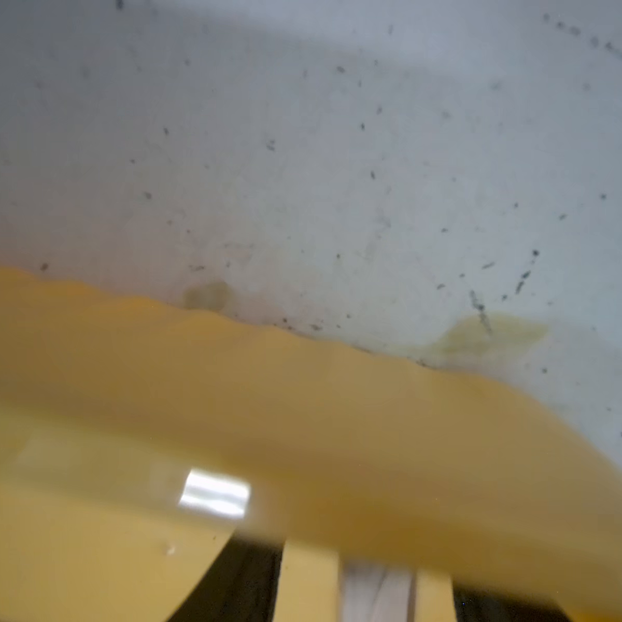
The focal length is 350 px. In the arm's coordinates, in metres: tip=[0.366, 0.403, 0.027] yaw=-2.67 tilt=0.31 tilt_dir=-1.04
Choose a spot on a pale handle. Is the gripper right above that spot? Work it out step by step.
Pale handle: pixel (377, 592)
Spot straight below the gripper: (362, 493)
Error right in the picture ~ 0.005 m
Error up in the picture ~ -0.030 m
Picture right, in the arm's axes = (cos(yaw), sin(yaw)) = (cos(-2.67), sin(-2.67)) = (-0.891, -0.454)
Picture up, in the arm's axes = (-sin(yaw), cos(yaw)) = (0.454, -0.891)
Move = error right * picture right + error up * picture up = 0.005 * (-0.891, -0.454) + (-0.030) * (0.454, -0.891) = (-0.018, 0.024) m
New position = tip + move = (0.366, 0.403) + (-0.018, 0.024) = (0.348, 0.427) m
Distance to move = sqrt((-0.018)**2 + 0.024**2) = 0.030 m
Lined up (within 0.02 m)? 0.030 >= 0.02, so no
